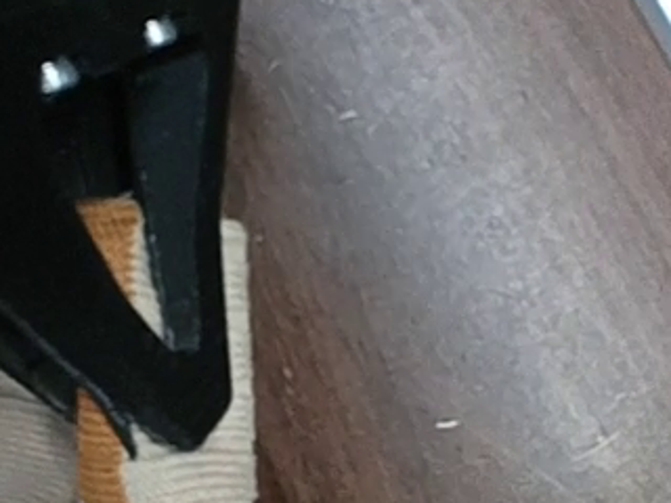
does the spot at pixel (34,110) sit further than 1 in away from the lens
Yes.
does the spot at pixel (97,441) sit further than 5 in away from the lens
No.
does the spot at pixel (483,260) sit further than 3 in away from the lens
Yes.
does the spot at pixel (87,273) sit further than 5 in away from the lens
No.
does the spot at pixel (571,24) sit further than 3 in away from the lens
Yes.
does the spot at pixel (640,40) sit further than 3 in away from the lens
Yes.
